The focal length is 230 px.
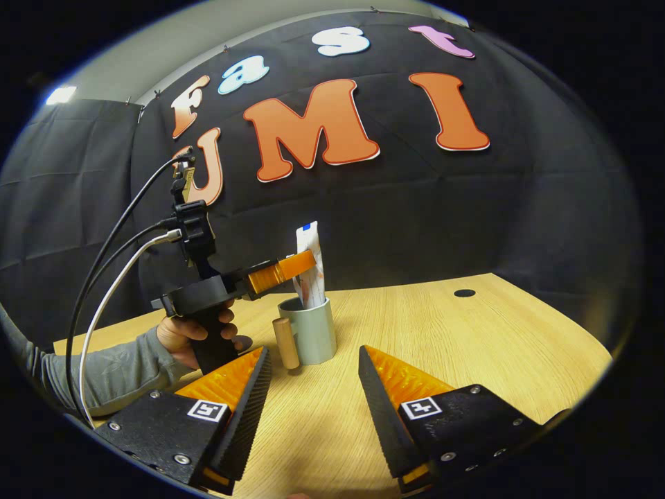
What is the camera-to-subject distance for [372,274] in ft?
2.11

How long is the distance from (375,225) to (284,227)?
0.887ft

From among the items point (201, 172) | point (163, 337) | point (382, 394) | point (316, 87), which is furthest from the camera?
point (201, 172)

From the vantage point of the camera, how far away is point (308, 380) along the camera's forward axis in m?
0.25

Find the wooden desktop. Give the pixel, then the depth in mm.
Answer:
[475,346], 244 mm

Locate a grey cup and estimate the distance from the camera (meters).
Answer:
[314,331], 0.287 meters

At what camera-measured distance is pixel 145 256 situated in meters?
0.73

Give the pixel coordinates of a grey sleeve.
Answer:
(101, 374)

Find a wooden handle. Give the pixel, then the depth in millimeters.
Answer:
(285, 344), 249 millimeters

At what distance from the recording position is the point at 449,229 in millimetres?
541

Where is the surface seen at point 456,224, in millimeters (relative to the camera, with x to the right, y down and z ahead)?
(337, -79, 530)

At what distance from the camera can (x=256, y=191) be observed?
0.64m

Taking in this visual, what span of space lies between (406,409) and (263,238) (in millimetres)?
689

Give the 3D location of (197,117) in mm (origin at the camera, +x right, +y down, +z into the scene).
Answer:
(-501, -591, 590)

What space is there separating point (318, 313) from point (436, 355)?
7.27 inches

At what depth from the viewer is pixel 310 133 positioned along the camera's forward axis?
1.764 ft

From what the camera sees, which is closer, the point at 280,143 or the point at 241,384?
the point at 241,384

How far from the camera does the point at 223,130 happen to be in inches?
23.20

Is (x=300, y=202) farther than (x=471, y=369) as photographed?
Yes

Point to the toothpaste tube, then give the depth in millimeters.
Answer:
(313,287), 297 millimeters

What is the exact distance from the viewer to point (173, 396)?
5.8 centimetres

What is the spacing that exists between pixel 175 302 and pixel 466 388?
23.1cm
